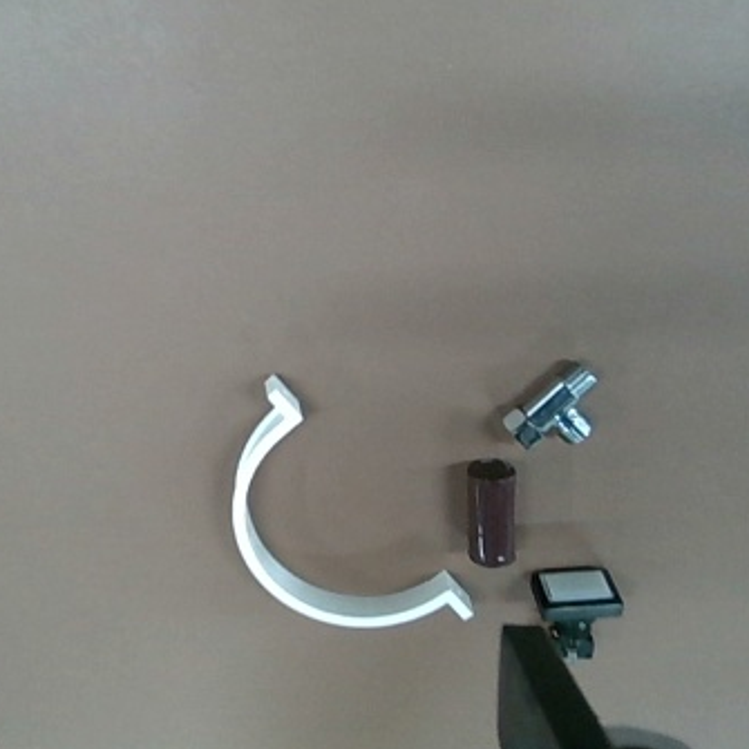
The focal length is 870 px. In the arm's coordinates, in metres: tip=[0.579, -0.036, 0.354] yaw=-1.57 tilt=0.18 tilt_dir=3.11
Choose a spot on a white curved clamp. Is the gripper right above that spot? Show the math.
White curved clamp: pixel (367, 613)
Where the gripper would land: (282, 289)
Offset right in the image ≈ 0.050 m
Offset up in the image ≈ -0.211 m
Image right, in the arm's axes = (cos(yaw), sin(yaw)) = (cos(-1.57), sin(-1.57)) = (0.001, -1.000)
Image up, in the arm's axes = (-sin(yaw), cos(yaw)) = (1.000, 0.001)
Move = offset right * image right + offset up * image up = 0.050 * (0.001, -1.000) + (-0.211) * (1.000, 0.001) = (-0.211, -0.050) m
Goal = tip + move = (0.579, -0.036) + (-0.211, -0.050) = (0.368, -0.086) m
Length of the move = sqrt((-0.211)^2 + (-0.050)^2) = 0.217 m
Lined up (within 0.02 m)? 0.217 >= 0.02, so no
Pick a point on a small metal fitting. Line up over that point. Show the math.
Small metal fitting: pixel (551, 412)
Where the gripper would land: (282, 289)
Offset right in the image ≈ 0.157 m
Offset up in the image ≈ -0.073 m
Image right, in the arm's axes = (cos(yaw), sin(yaw)) = (cos(-1.57), sin(-1.57)) = (0.001, -1.000)
Image up, in the arm's axes = (-sin(yaw), cos(yaw)) = (1.000, 0.001)
Move = offset right * image right + offset up * image up = 0.157 * (0.001, -1.000) + (-0.073) * (1.000, 0.001) = (-0.073, -0.157) m
Goal = tip + move = (0.579, -0.036) + (-0.073, -0.157) = (0.506, -0.193) m
Length of the move = sqrt((-0.073)^2 + (-0.157)^2) = 0.173 m
Already lined up (within 0.02 m)? 0.173 >= 0.02, so no
